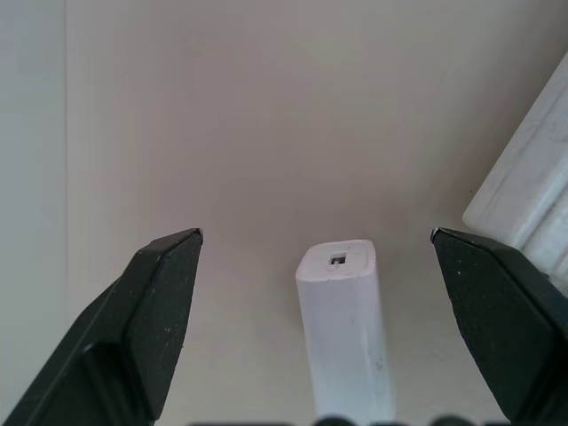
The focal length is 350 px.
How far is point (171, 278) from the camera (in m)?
0.076
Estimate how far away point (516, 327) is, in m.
0.066
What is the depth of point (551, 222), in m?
0.081
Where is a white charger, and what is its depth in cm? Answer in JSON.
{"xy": [335, 275], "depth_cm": 9.5}
